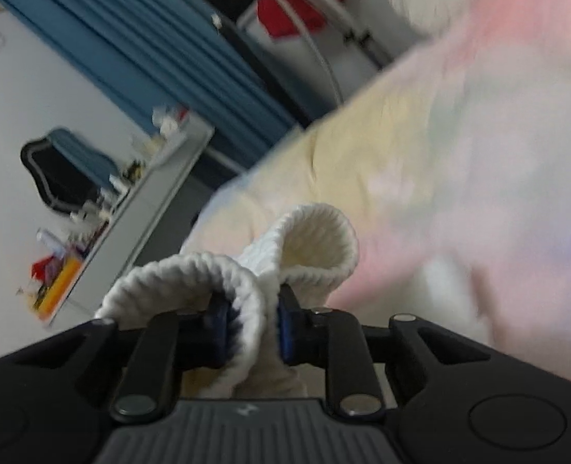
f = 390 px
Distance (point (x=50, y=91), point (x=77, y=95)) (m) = 0.17
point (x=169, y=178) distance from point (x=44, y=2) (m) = 1.32
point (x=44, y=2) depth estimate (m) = 1.56
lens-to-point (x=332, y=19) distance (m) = 1.30
